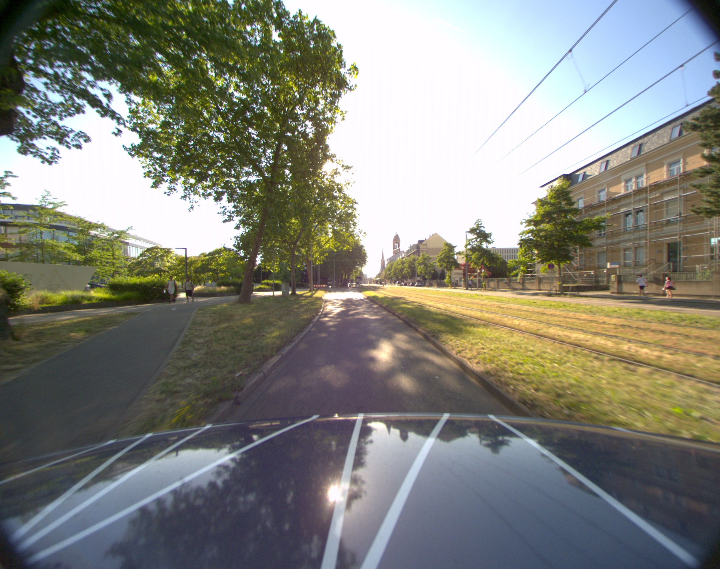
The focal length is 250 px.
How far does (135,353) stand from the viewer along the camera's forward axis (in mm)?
5636

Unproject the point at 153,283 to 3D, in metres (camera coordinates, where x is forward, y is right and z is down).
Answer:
(17.21, -14.17, -0.25)

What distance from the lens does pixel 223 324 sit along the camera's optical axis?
928 centimetres

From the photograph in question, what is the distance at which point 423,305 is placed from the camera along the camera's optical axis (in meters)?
14.6

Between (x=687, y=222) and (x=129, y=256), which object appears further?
(x=129, y=256)

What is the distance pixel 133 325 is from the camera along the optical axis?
8.97 metres

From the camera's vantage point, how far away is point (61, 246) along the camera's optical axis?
29049 mm

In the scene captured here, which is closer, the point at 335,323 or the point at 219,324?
the point at 219,324

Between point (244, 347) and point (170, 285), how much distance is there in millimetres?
14495

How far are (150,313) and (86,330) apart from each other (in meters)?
4.93

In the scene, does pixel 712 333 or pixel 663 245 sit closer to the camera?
pixel 712 333

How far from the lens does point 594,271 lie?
3509cm

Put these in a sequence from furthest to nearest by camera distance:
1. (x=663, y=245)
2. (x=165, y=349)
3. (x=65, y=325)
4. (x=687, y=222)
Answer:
(x=663, y=245), (x=687, y=222), (x=65, y=325), (x=165, y=349)

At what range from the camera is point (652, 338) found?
233 inches

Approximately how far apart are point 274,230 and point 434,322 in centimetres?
1065

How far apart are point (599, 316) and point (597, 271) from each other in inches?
1331

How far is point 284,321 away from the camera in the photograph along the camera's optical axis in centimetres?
1064

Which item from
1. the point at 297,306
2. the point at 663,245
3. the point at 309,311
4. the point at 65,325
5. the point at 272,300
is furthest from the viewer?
the point at 663,245

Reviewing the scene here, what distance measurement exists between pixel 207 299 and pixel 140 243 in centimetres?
7213

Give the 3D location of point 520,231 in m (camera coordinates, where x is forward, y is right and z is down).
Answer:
(25.66, 16.15, -5.61)

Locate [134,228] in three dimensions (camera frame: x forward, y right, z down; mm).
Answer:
(41857, -37610, -9670)

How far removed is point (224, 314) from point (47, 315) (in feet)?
25.0

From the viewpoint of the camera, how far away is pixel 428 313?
442 inches
